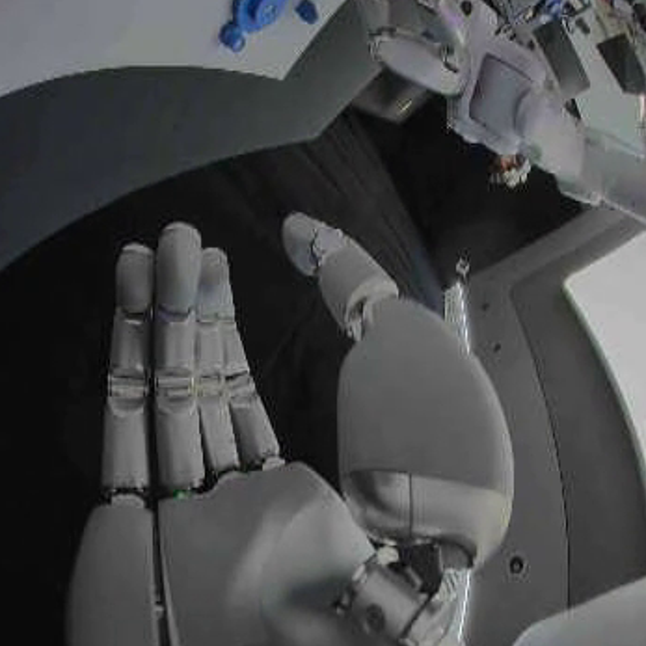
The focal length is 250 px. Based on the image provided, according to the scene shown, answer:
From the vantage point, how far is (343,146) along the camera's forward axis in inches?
70.14

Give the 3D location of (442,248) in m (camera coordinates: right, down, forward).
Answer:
(1.517, -0.739, 2.951)

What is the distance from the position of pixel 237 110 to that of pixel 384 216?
6.419 feet

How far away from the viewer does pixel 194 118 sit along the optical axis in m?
0.245

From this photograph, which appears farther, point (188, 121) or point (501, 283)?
point (501, 283)

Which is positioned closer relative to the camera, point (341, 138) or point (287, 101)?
point (287, 101)

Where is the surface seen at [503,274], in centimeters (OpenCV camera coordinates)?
(214.2, -44.1, 254.9)

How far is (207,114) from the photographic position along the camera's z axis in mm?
260

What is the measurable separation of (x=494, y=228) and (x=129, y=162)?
3409mm

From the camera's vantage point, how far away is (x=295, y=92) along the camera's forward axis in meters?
0.387

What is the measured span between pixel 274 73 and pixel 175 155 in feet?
0.558

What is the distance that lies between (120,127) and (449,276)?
3497mm

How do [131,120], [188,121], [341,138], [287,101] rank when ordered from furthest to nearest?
[341,138]
[287,101]
[188,121]
[131,120]

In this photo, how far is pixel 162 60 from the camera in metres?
0.137

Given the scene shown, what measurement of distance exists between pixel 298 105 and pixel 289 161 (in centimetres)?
74.6

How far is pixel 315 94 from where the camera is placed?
17.92 inches

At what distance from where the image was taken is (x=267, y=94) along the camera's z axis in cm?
32.6

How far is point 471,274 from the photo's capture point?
2968 mm

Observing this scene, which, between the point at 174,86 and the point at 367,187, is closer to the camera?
the point at 174,86

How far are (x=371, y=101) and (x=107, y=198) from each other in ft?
4.790

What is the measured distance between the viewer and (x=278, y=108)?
1.307 ft

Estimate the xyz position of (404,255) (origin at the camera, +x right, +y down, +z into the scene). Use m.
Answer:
(0.774, -0.497, 2.266)

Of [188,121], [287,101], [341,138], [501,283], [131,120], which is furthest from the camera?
[501,283]
